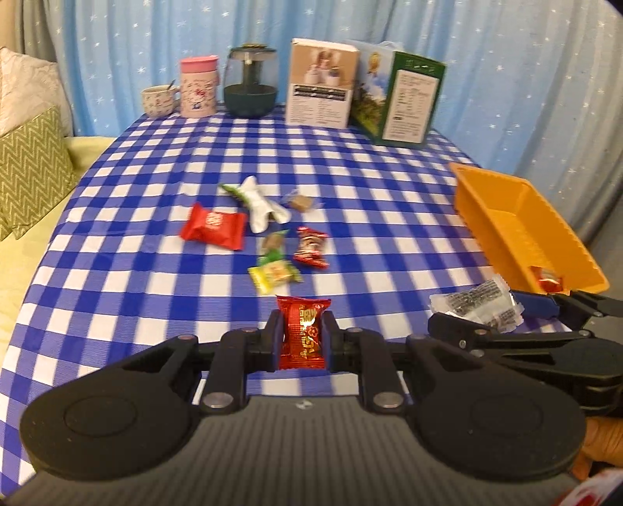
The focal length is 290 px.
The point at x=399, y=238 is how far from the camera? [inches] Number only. 13.9
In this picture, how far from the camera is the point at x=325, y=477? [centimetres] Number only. 3.9
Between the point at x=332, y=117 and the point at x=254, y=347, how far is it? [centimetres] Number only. 58.4
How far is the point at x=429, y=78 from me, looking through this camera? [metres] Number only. 0.457
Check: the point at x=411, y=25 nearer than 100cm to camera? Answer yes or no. Yes.
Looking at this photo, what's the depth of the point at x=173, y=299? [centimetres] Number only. 25.1
